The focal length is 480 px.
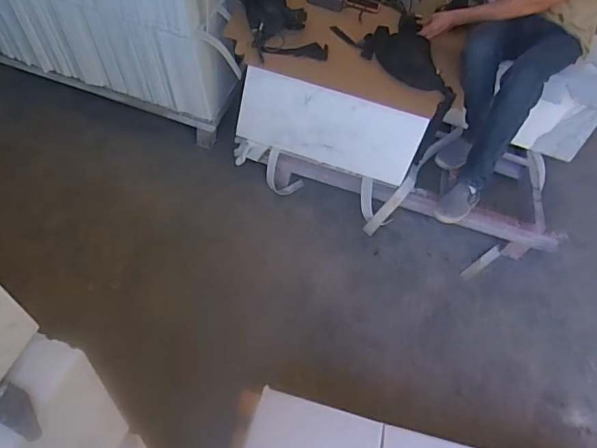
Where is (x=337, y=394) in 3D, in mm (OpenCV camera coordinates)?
(120, 528, 1479)

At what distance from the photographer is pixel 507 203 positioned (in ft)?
5.946

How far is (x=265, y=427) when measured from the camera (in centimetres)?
110.2

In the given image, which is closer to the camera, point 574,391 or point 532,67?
point 532,67

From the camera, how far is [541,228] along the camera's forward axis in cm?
168.7

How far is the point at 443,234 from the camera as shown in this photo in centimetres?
177.9

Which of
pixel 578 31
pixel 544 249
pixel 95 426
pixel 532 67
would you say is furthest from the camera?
pixel 544 249

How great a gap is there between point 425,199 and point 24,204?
1310 mm

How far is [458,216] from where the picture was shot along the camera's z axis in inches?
64.48

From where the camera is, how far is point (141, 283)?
148.9 cm

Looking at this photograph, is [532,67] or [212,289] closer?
[532,67]

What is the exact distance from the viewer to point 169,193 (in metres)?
1.661

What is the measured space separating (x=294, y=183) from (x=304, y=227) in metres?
0.204

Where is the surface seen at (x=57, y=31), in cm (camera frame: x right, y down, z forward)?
(-77.1, -61.5, 152.7)

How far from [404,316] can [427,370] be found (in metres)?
0.188

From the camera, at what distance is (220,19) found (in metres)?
1.538

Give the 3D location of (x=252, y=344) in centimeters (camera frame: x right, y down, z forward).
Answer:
(-14.9, 38.9, 154.0)

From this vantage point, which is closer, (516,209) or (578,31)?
(578,31)

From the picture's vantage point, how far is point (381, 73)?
4.840ft

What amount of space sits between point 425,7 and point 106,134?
1256mm

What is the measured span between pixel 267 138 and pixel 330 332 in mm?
684

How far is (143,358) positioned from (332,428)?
2.029ft

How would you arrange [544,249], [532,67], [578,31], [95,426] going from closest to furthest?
[95,426], [532,67], [578,31], [544,249]
